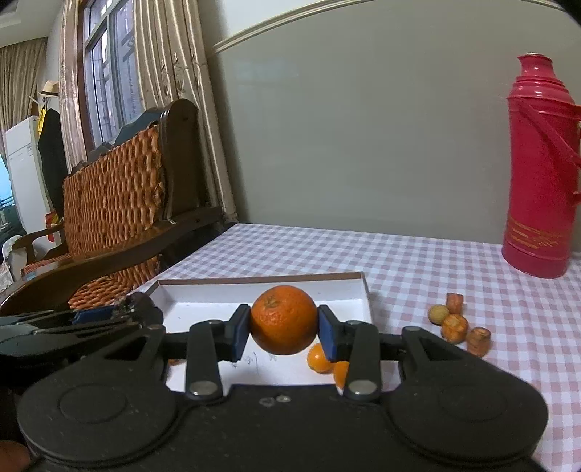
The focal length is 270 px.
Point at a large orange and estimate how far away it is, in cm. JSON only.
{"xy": [284, 320], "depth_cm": 12.1}
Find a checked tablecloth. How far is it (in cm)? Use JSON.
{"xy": [399, 261], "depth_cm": 44.8}
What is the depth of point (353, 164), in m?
0.579
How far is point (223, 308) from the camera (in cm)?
40.1
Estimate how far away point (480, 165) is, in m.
0.415
